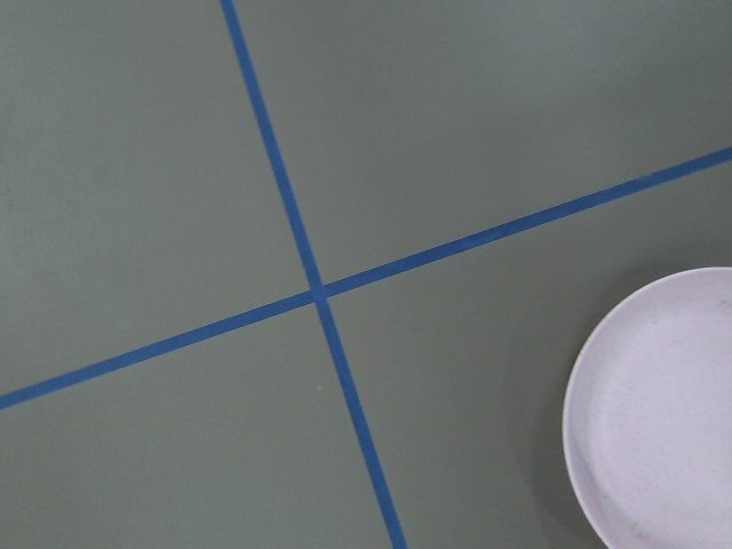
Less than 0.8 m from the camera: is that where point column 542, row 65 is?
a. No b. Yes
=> b. Yes
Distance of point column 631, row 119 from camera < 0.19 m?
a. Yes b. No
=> b. No
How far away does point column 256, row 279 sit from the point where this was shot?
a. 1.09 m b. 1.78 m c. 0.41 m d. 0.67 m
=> c. 0.41 m
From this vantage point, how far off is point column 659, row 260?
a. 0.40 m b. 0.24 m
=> a. 0.40 m
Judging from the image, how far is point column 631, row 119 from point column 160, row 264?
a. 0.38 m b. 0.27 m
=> a. 0.38 m
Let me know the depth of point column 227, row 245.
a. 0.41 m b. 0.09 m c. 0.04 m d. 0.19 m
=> a. 0.41 m
